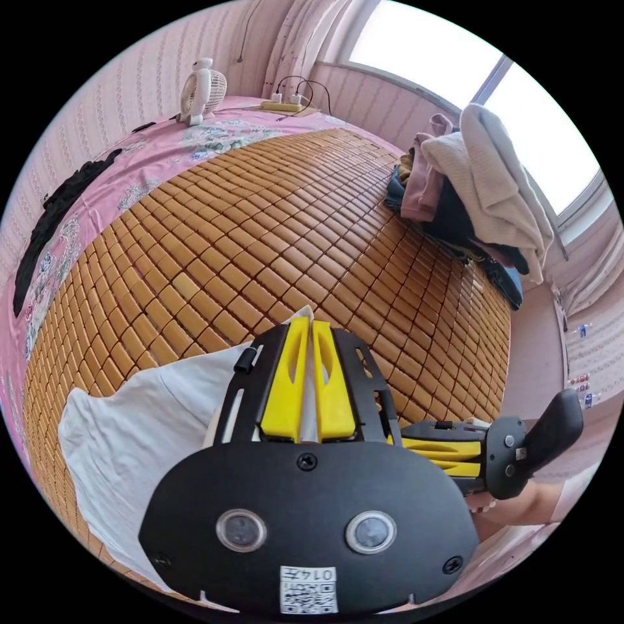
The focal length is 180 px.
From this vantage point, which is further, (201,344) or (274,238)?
(274,238)

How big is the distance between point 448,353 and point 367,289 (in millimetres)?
203

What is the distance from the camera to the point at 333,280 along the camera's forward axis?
0.277 m

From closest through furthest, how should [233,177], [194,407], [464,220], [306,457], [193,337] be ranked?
[306,457] < [194,407] < [193,337] < [464,220] < [233,177]

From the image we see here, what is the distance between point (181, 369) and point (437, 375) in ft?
1.247

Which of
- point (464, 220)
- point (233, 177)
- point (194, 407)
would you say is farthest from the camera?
point (233, 177)

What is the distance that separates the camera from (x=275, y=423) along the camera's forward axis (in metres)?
0.062

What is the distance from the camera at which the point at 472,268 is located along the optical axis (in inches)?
16.51

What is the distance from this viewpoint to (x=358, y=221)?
343 mm

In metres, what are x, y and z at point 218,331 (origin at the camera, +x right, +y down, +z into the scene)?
(-0.122, 0.015, 0.212)

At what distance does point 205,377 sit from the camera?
181mm

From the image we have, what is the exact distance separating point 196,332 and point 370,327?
243 millimetres

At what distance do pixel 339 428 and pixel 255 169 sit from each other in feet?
1.676

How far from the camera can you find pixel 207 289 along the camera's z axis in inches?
8.87

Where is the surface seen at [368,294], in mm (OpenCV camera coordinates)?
(85, -40, 285)

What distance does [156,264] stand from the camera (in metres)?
0.215

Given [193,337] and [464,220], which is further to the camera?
[464,220]

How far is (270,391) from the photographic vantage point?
7.4 cm

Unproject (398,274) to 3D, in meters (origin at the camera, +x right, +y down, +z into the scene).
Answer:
(0.156, -0.083, 0.318)

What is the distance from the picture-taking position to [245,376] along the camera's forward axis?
7.8cm

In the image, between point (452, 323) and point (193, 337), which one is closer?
point (193, 337)

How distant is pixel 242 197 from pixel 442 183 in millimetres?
388

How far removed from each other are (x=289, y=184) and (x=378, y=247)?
9.44 inches
